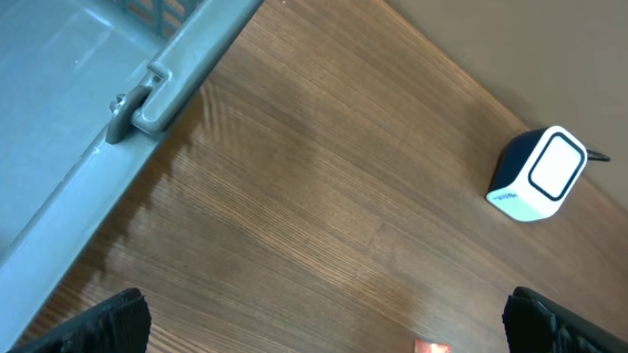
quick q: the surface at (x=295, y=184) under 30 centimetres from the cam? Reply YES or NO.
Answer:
NO
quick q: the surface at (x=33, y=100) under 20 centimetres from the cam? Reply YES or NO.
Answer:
NO
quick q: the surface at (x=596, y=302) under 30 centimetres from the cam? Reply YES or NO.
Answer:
NO
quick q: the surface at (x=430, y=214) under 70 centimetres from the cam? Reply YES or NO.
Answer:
YES
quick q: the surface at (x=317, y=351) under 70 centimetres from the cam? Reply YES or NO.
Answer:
YES
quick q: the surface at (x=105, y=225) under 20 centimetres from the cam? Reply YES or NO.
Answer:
NO
